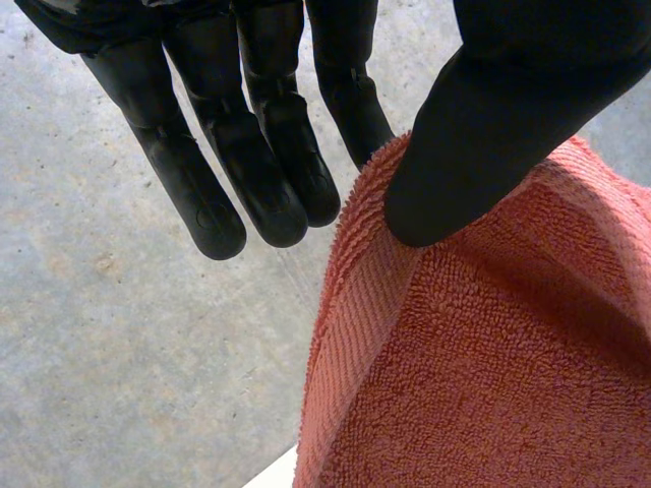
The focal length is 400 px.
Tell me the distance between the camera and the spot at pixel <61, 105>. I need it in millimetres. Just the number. 617
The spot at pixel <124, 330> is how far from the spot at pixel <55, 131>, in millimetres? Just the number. 325
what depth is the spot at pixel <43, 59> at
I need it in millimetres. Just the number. 617
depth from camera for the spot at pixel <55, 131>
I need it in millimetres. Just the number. 610
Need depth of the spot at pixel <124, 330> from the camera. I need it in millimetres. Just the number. 605
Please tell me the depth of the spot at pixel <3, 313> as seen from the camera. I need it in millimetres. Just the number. 561
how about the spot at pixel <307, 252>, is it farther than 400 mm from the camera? yep
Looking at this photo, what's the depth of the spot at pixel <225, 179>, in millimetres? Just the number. 684
